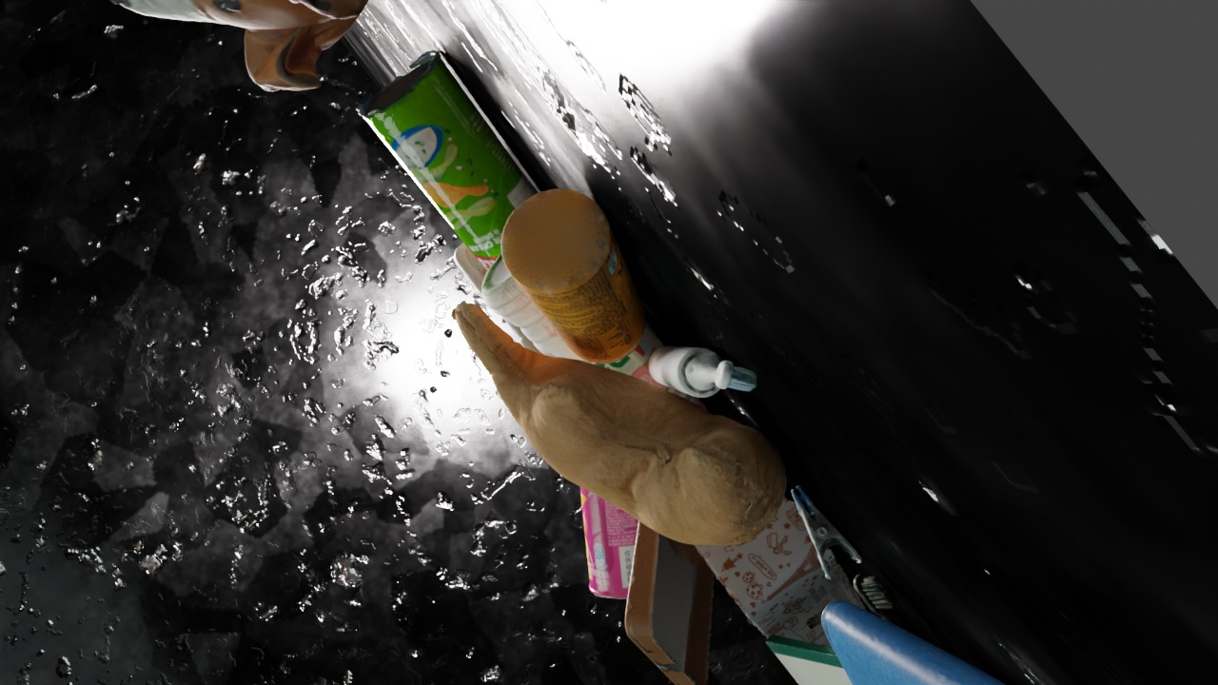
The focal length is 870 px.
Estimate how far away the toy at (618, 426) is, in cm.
52.9
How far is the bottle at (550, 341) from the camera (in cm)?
64.1
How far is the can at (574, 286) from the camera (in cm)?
51.0
